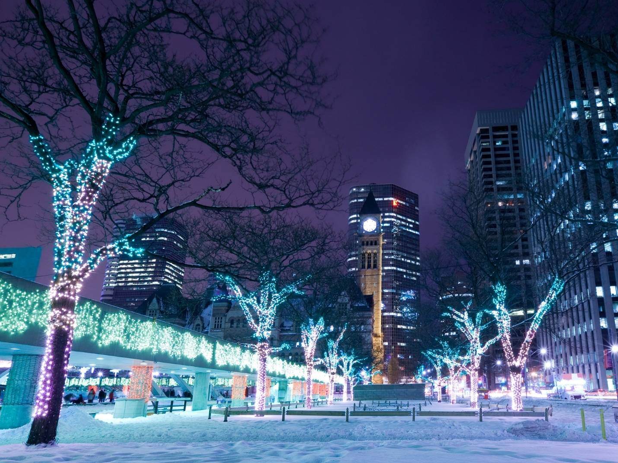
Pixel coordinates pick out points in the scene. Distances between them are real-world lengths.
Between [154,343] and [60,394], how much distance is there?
15824mm

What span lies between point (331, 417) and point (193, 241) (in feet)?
43.0

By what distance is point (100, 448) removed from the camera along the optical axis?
35.1 ft

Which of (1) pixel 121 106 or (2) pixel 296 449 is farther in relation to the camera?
(1) pixel 121 106

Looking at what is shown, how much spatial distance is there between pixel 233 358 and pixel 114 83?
1087 inches

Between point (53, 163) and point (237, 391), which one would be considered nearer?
point (53, 163)

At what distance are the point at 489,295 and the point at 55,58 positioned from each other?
30.1 meters

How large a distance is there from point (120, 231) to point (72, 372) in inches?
2744

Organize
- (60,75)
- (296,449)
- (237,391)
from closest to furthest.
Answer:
(296,449) → (60,75) → (237,391)

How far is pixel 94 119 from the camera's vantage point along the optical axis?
12.4 metres

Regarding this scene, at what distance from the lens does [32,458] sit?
9.12m

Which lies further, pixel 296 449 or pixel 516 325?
pixel 516 325

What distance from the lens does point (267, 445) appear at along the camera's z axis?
11.5 metres

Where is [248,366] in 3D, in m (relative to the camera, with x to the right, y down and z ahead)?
(-5.03, 11.58, 39.85)

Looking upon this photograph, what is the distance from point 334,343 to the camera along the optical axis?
51.8 meters

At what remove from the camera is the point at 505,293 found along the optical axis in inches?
1022

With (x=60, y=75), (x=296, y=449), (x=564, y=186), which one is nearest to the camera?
(x=296, y=449)

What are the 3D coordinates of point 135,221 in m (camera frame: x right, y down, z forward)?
(-5.96, -0.34, 16.58)

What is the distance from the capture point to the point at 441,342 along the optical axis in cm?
5007

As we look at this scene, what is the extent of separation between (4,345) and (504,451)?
1652cm

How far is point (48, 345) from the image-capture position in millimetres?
11434

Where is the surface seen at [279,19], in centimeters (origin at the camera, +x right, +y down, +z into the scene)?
(-71, -539, 1174)

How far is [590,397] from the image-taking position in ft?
188
